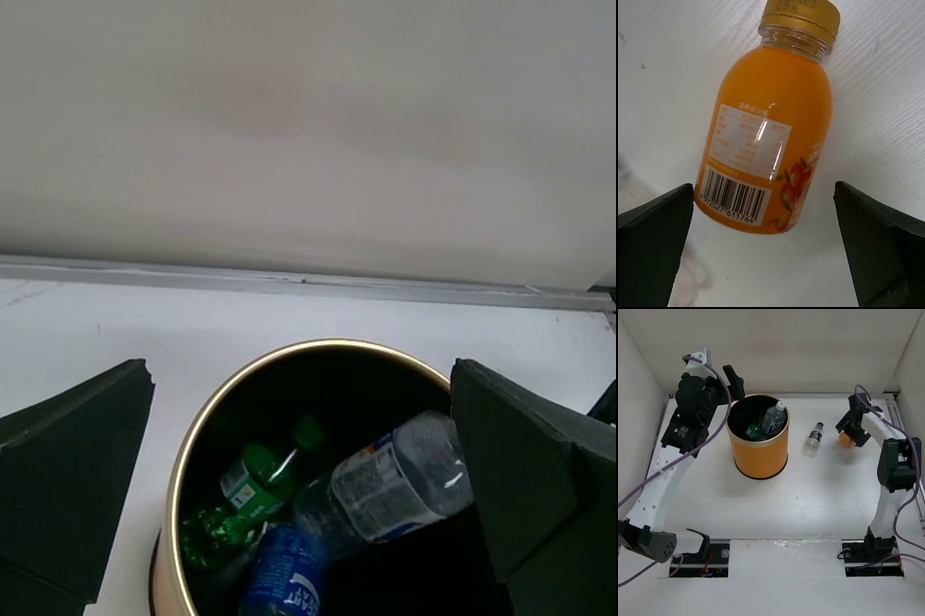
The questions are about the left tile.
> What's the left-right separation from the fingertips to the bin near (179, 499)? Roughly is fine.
7 cm left
